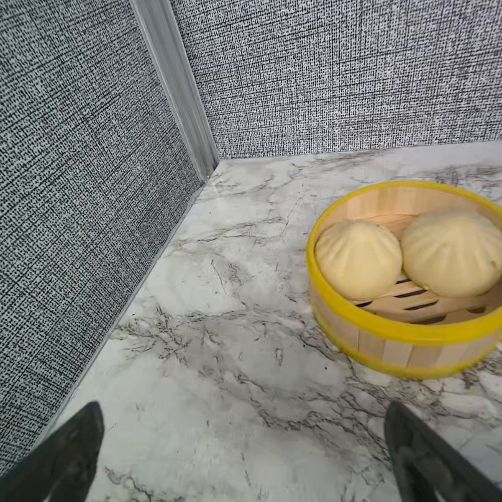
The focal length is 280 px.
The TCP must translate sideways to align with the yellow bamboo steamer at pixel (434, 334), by 126 millimetres to the right.
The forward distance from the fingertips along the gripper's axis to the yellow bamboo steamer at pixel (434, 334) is 76 millimetres.
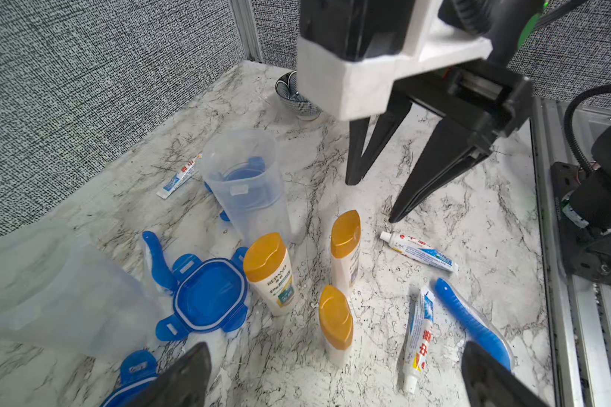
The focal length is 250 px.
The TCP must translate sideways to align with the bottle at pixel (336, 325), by 4 millimetres to the right.
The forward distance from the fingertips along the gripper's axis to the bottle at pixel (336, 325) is 60 millimetres.
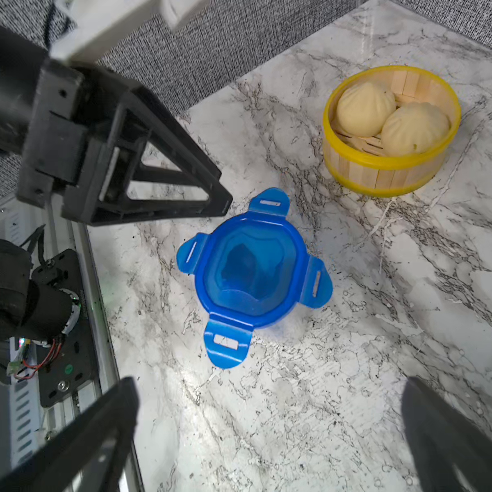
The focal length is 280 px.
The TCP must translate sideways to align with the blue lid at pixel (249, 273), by 17 millimetres to the left.
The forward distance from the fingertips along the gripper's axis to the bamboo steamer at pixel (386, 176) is 271 millimetres.
